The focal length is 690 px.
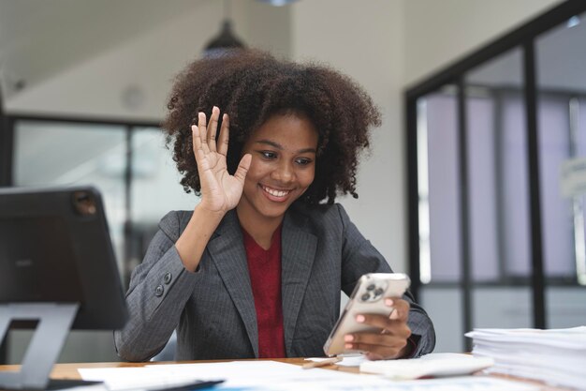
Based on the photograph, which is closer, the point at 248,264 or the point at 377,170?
the point at 248,264

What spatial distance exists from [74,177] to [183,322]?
4575 millimetres

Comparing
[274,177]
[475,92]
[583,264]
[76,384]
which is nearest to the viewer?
[76,384]

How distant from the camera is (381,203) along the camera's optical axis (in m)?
4.73

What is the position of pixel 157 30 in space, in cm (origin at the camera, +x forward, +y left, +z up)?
(606, 119, 145)

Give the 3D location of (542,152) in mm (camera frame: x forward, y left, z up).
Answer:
(3623, -1309, 226)

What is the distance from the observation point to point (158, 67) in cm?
607

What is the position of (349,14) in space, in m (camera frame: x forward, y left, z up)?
(4.75, -0.39, 1.24)

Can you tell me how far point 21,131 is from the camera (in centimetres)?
574

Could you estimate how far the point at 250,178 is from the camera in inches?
67.7

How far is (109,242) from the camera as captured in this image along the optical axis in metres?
1.05

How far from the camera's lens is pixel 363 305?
1254mm

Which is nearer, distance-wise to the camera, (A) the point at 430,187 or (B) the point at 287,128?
(B) the point at 287,128

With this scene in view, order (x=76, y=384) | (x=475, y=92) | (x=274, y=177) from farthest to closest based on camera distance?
(x=475, y=92) > (x=274, y=177) > (x=76, y=384)

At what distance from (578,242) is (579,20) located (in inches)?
43.1

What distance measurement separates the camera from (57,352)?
1029mm

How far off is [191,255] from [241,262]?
0.23m

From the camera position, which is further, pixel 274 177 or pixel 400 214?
pixel 400 214

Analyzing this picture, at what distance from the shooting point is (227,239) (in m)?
1.69

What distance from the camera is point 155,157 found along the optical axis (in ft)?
20.1

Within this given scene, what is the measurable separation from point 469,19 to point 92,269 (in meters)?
3.44

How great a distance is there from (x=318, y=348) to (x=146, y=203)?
15.1 ft

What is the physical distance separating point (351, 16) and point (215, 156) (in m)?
3.40
